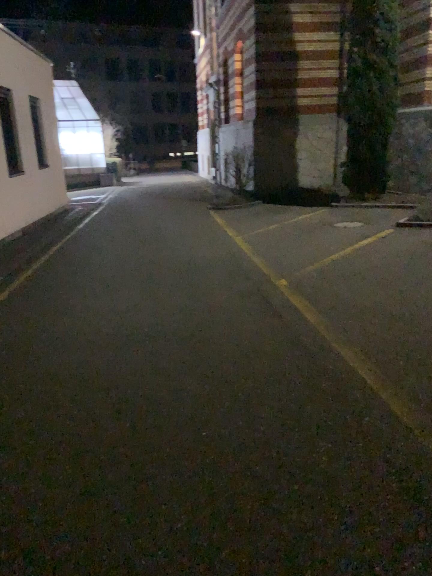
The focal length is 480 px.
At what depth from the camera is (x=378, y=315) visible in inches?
161

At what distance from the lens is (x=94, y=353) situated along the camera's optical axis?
373 cm

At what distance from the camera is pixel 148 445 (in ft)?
8.31

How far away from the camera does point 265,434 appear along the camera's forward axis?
256 centimetres

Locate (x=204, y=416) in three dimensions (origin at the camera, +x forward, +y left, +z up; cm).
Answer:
(278, 6, -78)

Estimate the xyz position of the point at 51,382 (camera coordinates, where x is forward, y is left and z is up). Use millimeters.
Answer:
(3275, 1121, -692)

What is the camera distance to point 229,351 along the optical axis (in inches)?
142

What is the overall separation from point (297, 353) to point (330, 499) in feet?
4.91

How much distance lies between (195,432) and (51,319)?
2414 millimetres

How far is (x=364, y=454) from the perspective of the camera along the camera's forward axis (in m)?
2.33

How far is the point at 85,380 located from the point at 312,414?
5.13 feet

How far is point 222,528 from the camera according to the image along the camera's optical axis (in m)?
1.96

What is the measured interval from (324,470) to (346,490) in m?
0.16

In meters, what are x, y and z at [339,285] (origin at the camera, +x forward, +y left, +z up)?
(4.89, -1.28, -0.04)

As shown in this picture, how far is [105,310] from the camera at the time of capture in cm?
466

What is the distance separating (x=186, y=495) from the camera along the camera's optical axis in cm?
216

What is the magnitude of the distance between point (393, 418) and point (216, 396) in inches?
41.2
